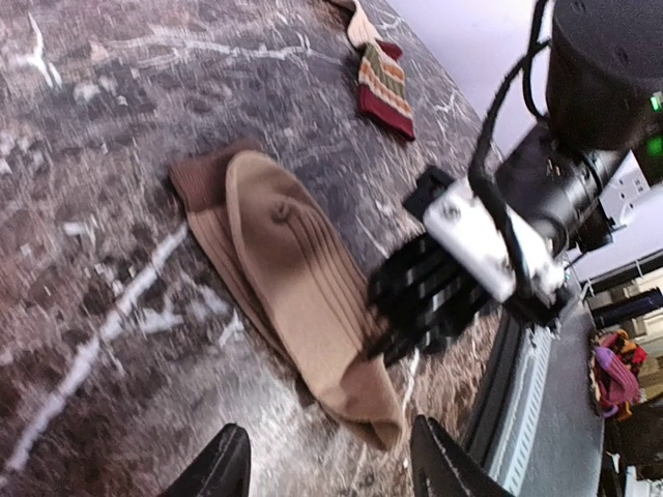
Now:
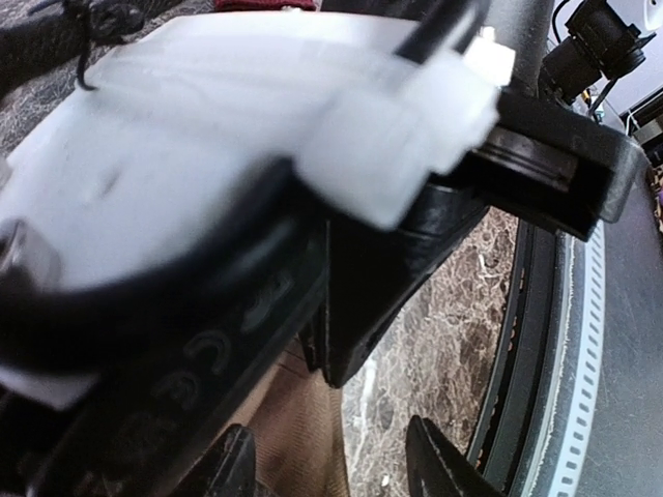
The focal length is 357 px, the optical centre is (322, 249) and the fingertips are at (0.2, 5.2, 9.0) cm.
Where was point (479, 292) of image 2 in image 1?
[469, 364]
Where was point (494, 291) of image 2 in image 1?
[477, 368]
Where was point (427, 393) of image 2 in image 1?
[435, 413]
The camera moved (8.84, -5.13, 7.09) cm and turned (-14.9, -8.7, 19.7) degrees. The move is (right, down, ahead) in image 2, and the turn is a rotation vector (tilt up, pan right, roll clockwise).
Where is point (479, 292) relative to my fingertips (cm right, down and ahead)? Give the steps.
Match in image 1: (469, 364)
Lens distortion: large, but it mostly cancels out here
Corrected for the turn = (469, 364) rotated by (14.9, 8.7, -19.7) degrees = (547, 207)
Parallax in y = 207 - 292 = -85 px
Pixels from centre = 207 - 249 = -42 px
Depth = (focal length * move down - pixels from centre * move ahead) / parallax = (357 * (-5.13) - (-42) * 7.09) / (-85) = (-1831.41 - (-297.78)) / (-85) = -1533.63 / (-85) = 18.0 cm
Right of the camera ~ 8.5 cm
Down from the camera ~ 2.3 cm
From the fingertips = (right, down, depth) - fingertips = (8.5, 2.3, 18.0) - (0.2, 5.2, 9.0) = (8.3, -2.9, 9.0) cm
Would the fingertips close on that exact spot? no
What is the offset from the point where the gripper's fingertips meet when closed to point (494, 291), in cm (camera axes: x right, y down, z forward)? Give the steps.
Match in image 1: (477, 368)
Lens distortion: large, but it mostly cancels out here
Corrected for the turn = (477, 368) rotated by (14.9, 8.7, -19.7) degrees = (557, 208)
Parallax in y = 208 - 291 = -83 px
Pixels from centre = 208 - 249 = -41 px
Depth = (focal length * move down - pixels from centre * move ahead) / parallax = (357 * (-5.13) - (-41) * 7.09) / (-83) = (-1831.41 - (-290.69)) / (-83) = -1540.72 / (-83) = 18.6 cm
Right of the camera ~ 9.8 cm
Down from the camera ~ 2.4 cm
From the fingertips = (right, down, depth) - fingertips = (9.8, 2.4, 18.6) - (0.2, 5.2, 9.0) = (9.6, -2.8, 9.6) cm
Would the fingertips close on that exact spot? no
